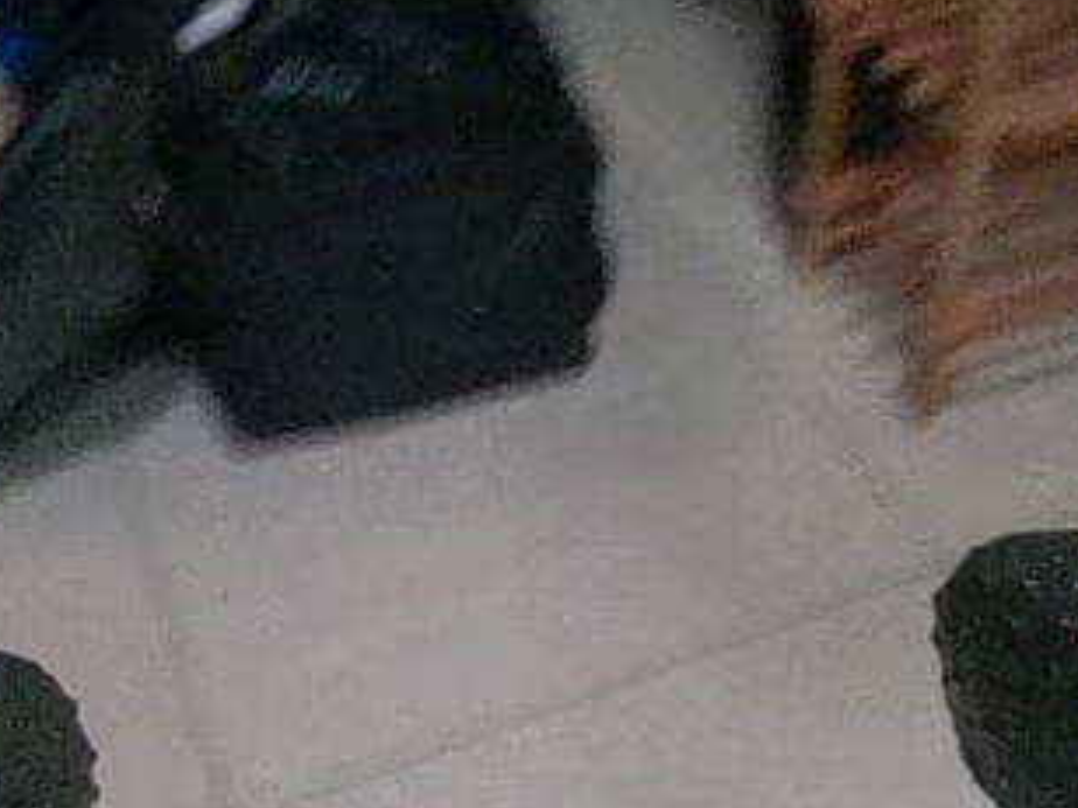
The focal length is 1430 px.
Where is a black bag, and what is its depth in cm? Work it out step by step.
Position in the image: (376, 229)
Opposite edges: (160, 222), (586, 123)
Span in the image = sqrt((586 - 160)^2 + (222 - 123)^2) = 437 px
Real span: about 31.0 cm
Distance = focal length * real span / span in the image = 1430 * 31.0 / 437 = 101.4 cm
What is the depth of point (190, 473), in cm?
109.8
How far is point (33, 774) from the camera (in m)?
0.090
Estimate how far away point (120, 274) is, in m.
1.032
